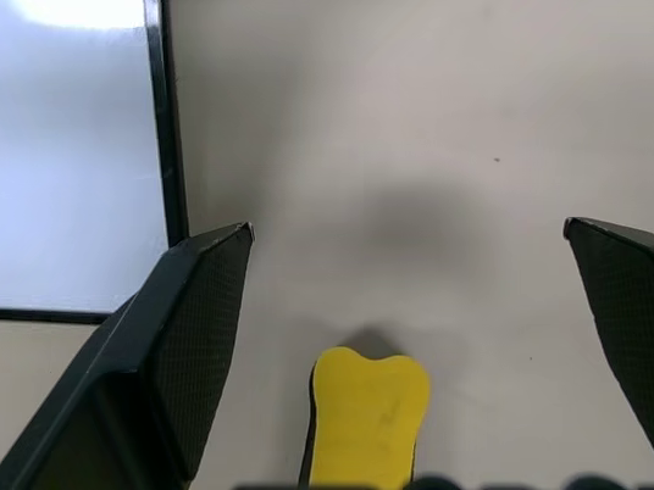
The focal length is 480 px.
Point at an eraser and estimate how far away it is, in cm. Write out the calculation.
Pixel: (369, 416)
Opposite edges: (310, 416), (420, 428)
Span in the image = sqrt((420 - 310)^2 + (428 - 416)^2) = 111 px
Real span ≈ 3.3 cm
Distance from the camera = focal length * real span / span in the image = 480 * 3.3 / 111 = 14.3 cm
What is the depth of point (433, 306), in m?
0.163
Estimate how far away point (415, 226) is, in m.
0.164
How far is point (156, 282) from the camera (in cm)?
7.0
